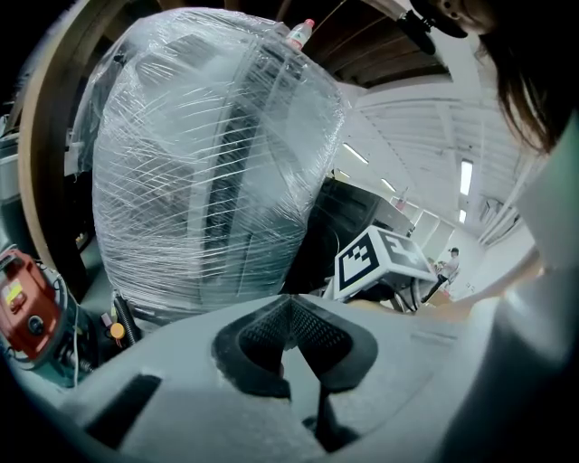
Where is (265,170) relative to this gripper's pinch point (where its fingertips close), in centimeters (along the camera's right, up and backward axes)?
(-5.8, 17.4, -16.1)

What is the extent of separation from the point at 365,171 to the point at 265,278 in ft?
19.924

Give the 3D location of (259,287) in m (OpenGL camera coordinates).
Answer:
(-0.103, -0.203, -0.440)

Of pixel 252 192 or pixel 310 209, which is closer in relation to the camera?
pixel 252 192

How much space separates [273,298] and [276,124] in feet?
0.979

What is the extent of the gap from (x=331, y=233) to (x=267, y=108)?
652 mm

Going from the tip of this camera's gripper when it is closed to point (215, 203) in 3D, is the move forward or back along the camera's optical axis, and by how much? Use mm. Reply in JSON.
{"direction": "forward", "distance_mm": 142}

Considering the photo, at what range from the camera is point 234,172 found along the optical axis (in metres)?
0.242

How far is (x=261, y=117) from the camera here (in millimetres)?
214

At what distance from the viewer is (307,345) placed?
0.268ft

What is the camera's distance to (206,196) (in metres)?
0.238

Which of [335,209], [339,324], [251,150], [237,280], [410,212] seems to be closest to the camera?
[339,324]

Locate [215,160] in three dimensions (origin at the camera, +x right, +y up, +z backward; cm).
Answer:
(-13.3, 12.3, -21.6)

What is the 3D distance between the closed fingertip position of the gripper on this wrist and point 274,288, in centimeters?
44.3

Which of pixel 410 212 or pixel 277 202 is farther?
pixel 410 212

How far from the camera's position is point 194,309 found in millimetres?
350

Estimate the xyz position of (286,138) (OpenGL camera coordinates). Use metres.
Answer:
(-0.006, 0.192, -0.264)

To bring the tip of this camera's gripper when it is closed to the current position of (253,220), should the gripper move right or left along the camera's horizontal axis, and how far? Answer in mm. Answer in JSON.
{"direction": "left", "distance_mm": 90}

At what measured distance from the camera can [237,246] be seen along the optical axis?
1.053 ft

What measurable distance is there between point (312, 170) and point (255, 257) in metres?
0.288

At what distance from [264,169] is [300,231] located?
226 mm

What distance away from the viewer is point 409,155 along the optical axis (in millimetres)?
2441

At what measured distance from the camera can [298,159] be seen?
1.016ft

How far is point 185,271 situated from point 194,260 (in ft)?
0.146

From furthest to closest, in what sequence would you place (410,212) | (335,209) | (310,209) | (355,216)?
(410,212) > (335,209) > (355,216) > (310,209)

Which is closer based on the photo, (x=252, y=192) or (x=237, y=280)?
(x=252, y=192)

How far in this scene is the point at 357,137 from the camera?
122.09 inches
